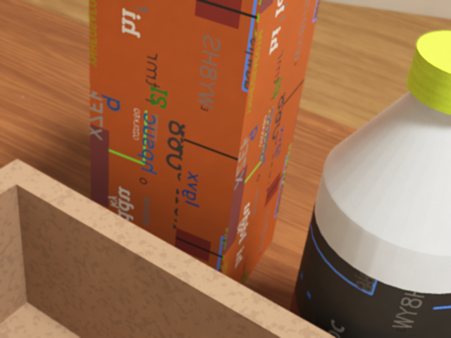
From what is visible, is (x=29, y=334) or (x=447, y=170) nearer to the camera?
(x=447, y=170)

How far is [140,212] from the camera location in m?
0.32

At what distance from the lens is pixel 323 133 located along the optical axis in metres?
0.49

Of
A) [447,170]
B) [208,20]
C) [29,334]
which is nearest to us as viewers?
[447,170]

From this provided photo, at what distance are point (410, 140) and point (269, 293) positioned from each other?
162 millimetres

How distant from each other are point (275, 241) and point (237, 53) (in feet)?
0.54

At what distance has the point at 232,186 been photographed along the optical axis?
0.29 m

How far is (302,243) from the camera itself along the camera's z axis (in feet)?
1.30

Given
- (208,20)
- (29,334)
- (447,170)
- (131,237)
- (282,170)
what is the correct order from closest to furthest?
(447,170) → (208,20) → (131,237) → (29,334) → (282,170)

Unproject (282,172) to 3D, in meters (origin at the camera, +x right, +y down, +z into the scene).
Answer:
(0.028, 0.002, 0.360)

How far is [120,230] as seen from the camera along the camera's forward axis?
28.2 centimetres

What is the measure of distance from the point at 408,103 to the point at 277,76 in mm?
73

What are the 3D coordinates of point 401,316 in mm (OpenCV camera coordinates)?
(59, 49, 243)

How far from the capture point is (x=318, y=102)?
6.558 feet

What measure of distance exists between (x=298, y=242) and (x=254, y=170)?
10.1 centimetres

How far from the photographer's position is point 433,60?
8.47 inches

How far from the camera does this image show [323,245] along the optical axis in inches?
9.92

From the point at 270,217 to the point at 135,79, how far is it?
0.12 m

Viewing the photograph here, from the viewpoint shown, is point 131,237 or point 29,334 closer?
point 131,237

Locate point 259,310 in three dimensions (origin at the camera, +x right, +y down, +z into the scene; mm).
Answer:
(12, 50, 257)

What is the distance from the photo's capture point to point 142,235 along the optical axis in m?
0.28

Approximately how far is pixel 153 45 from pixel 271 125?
67 millimetres
